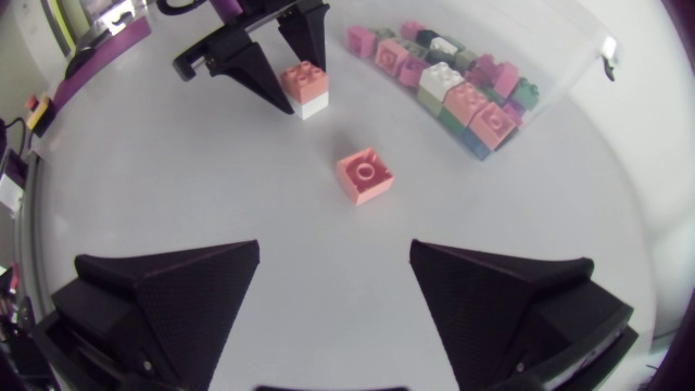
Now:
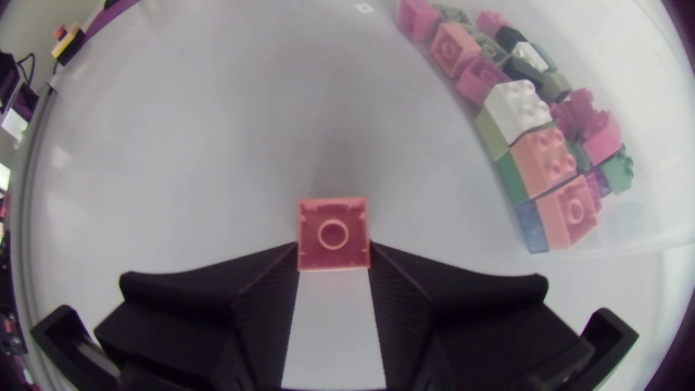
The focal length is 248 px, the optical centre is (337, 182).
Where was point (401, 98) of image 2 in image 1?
[367, 96]
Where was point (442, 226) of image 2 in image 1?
[419, 159]
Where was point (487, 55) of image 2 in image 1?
[413, 55]
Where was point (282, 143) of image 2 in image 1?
[304, 138]
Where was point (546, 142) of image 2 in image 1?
[462, 91]
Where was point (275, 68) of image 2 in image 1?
hidden
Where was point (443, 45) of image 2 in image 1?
[383, 56]
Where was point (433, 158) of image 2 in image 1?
[399, 124]
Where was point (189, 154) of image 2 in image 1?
[235, 162]
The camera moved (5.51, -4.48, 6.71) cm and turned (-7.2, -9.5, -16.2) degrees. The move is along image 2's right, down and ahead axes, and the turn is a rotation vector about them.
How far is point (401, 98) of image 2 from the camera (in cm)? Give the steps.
In image 1: (367, 96)
Lens distortion: small
Corrected for the turn = (367, 96) rotated by (7.2, 9.5, 16.2) degrees = (442, 74)
Parallax in x = 442 - 401 = 41 px
Pixels from centre = 442 - 337 = 105 px
Depth = (focal length * move right - pixels from centre * move ahead) / parallax = (248 * 5.51 - 105 * 6.71) / 41 = (1366.48 - 704.55) / 41 = 661.93 / 41 = 16.1 cm
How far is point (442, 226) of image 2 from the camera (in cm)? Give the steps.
In image 1: (419, 159)
Lens distortion: too large to triangulate
Depth by eye ≈ 12.9 cm
